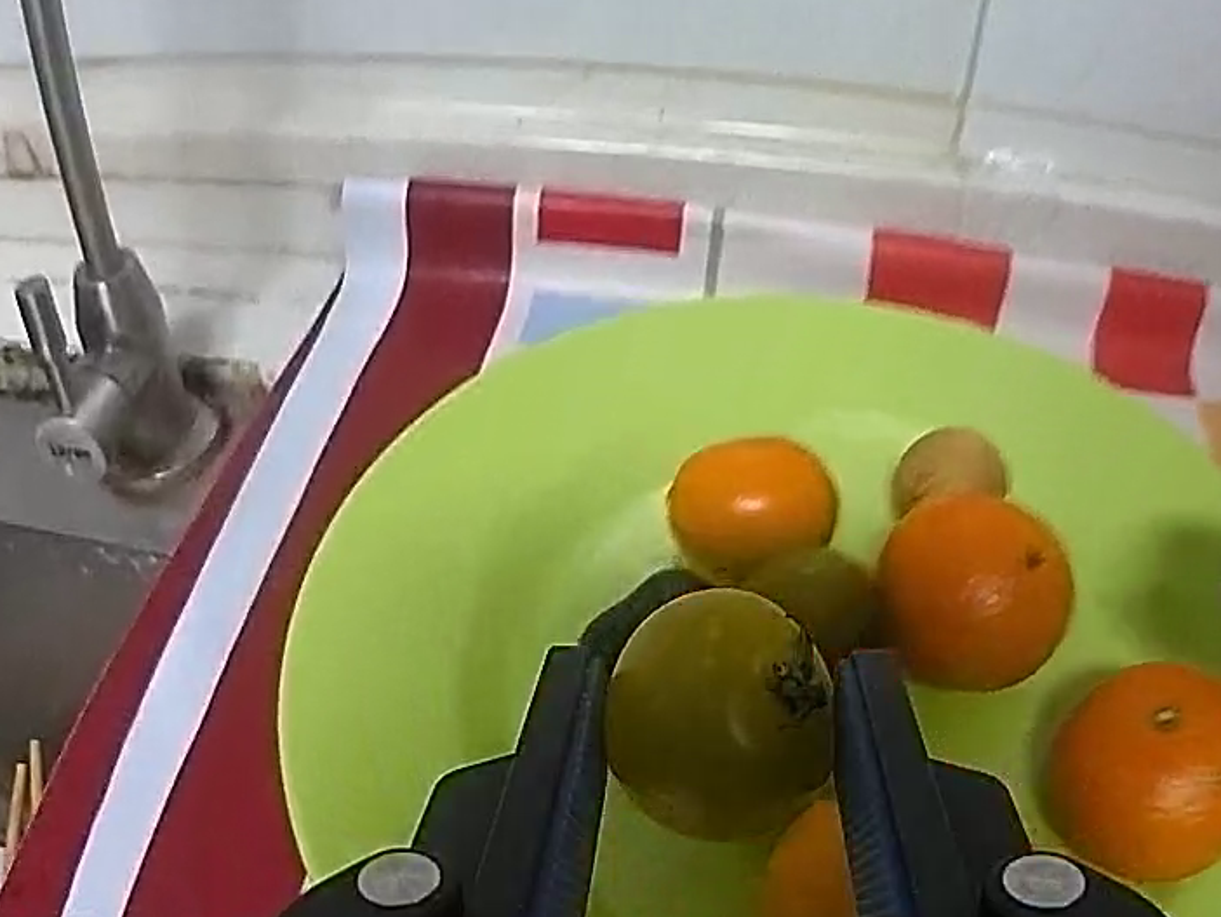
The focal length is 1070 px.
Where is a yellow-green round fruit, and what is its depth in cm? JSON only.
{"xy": [715, 700], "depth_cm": 11.8}
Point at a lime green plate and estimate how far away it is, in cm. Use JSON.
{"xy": [513, 512], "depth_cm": 22.6}
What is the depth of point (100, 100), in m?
0.291
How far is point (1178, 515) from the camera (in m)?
0.235
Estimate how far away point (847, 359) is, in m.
0.269
